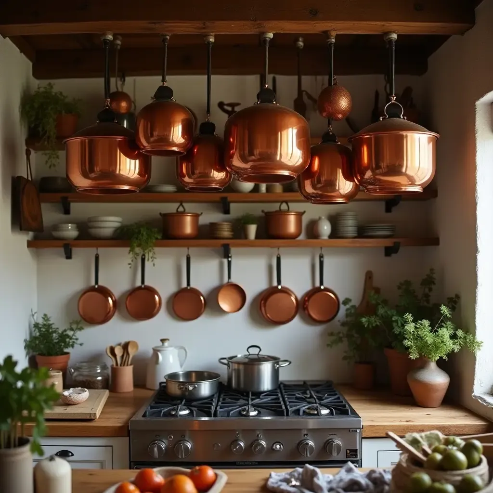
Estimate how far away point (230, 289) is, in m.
3.277
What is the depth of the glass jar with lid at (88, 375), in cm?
306.2
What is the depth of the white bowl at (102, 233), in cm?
316.0
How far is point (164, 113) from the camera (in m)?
1.719
